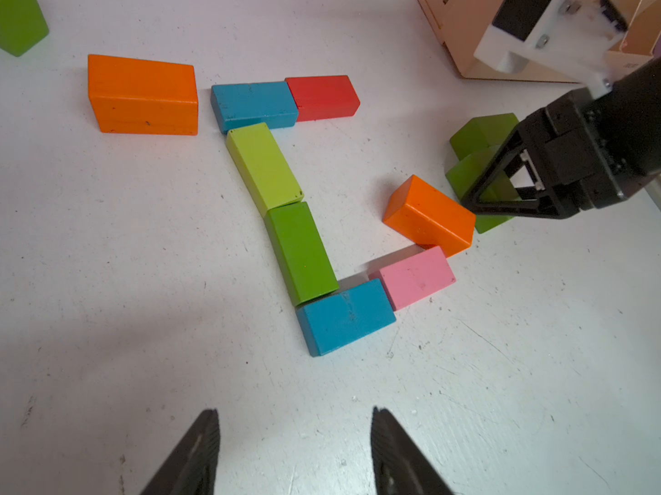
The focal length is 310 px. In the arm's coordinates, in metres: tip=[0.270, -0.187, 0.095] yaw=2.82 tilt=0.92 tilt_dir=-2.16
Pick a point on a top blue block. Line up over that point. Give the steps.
Top blue block: pixel (253, 104)
Where the gripper would land: (244, 413)
Offset right in the image ≈ -0.009 m (measured parallel to the ground, though from here the point appears right of the landing spot)
Offset up in the image ≈ 0.190 m
Image right, in the arm's axes = (cos(yaw), sin(yaw)) = (cos(2.82), sin(2.82)) = (-0.949, 0.316)
Image up, in the arm's axes = (-sin(yaw), cos(yaw)) = (-0.316, -0.949)
Move = offset right × image right + offset up × image up = -0.009 × (-0.949, 0.316) + 0.190 × (-0.316, -0.949) = (-0.051, -0.183) m
New position = tip + move = (0.270, -0.187) + (-0.051, -0.183) = (0.219, -0.370) m
Distance to move = √((-0.051)² + (-0.183)²) = 0.190 m
Already lined up (within 0.02 m)? 0.190 ≥ 0.02, so no
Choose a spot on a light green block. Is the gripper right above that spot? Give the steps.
Light green block: pixel (262, 168)
Where the gripper would land: (244, 413)
Offset right in the image ≈ 0.001 m
Offset up in the image ≈ 0.140 m
Image right, in the arm's axes = (cos(yaw), sin(yaw)) = (cos(2.82), sin(2.82)) = (-0.949, 0.316)
Image up, in the arm's axes = (-sin(yaw), cos(yaw)) = (-0.316, -0.949)
Move = offset right × image right + offset up × image up = 0.001 × (-0.949, 0.316) + 0.140 × (-0.316, -0.949) = (-0.045, -0.133) m
New position = tip + move = (0.270, -0.187) + (-0.045, -0.133) = (0.225, -0.320) m
Distance to move = √((-0.045)² + (-0.133)²) = 0.140 m
Lined up (within 0.02 m)? 0.140 ≥ 0.02, so no
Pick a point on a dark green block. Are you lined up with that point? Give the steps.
Dark green block: pixel (301, 252)
Where the gripper would land: (244, 413)
Offset right in the image ≈ 0.028 m
Offset up in the image ≈ 0.086 m
Image right, in the arm's axes = (cos(yaw), sin(yaw)) = (cos(2.82), sin(2.82)) = (-0.949, 0.316)
Image up, in the arm's axes = (-sin(yaw), cos(yaw)) = (-0.316, -0.949)
Move = offset right × image right + offset up × image up = 0.028 × (-0.949, 0.316) + 0.086 × (-0.316, -0.949) = (-0.054, -0.073) m
New position = tip + move = (0.270, -0.187) + (-0.054, -0.073) = (0.216, -0.260) m
Distance to move = √((-0.054)² + (-0.073)²) = 0.091 m
Lined up (within 0.02 m)? 0.091 ≥ 0.02, so no
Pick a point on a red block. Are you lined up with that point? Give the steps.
Red block: pixel (322, 98)
Where the gripper would land: (244, 413)
Offset right in the image ≈ 0.045 m
Offset up in the image ≈ 0.212 m
Image right, in the arm's axes = (cos(yaw), sin(yaw)) = (cos(2.82), sin(2.82)) = (-0.949, 0.316)
Image up, in the arm's axes = (-sin(yaw), cos(yaw)) = (-0.316, -0.949)
Move = offset right × image right + offset up × image up = 0.045 × (-0.949, 0.316) + 0.212 × (-0.316, -0.949) = (-0.110, -0.187) m
New position = tip + move = (0.270, -0.187) + (-0.110, -0.187) = (0.160, -0.374) m
Distance to move = √((-0.110)² + (-0.187)²) = 0.217 m
Lined up (within 0.02 m)? 0.217 ≥ 0.02, so no
